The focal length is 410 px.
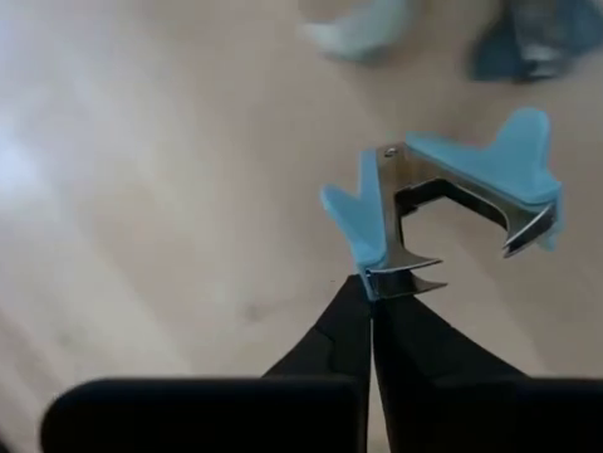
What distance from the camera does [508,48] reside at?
108mm

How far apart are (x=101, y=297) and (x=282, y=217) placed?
11.0 centimetres

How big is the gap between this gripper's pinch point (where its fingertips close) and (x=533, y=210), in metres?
0.045

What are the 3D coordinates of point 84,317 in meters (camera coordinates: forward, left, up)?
(0.214, 0.109, -0.046)

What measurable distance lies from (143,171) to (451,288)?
0.419 ft

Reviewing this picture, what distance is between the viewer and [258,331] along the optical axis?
0.175 metres

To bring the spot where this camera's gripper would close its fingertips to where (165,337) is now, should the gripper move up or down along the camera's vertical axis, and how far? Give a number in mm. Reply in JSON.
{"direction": "down", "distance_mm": 34}

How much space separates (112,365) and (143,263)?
2.77 inches

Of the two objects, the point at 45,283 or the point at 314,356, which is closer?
the point at 314,356

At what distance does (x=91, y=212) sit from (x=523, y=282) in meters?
0.178

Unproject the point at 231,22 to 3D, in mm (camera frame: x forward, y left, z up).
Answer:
(136, 23, 68)

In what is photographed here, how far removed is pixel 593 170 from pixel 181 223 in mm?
147

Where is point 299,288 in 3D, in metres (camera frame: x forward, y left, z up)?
(0.160, 0.000, -0.024)

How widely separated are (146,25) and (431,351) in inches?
5.75

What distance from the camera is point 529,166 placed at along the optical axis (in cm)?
10.1

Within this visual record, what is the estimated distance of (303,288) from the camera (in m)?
0.159

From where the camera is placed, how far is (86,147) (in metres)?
0.177

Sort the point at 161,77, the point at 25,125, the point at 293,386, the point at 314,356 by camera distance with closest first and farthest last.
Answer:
the point at 293,386 → the point at 314,356 → the point at 161,77 → the point at 25,125

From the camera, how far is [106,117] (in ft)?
0.553

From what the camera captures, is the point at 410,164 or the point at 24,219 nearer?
the point at 410,164

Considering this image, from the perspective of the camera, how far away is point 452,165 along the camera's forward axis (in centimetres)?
10.7

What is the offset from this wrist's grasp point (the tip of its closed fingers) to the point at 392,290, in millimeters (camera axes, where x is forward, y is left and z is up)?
(-15, -2, 4)

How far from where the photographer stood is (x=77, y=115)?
0.173m

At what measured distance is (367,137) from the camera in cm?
13.1

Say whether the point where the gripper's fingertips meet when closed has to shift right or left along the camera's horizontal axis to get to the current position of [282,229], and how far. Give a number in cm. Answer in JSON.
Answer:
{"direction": "left", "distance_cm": 2.6}

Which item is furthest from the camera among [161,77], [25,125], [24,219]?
[24,219]
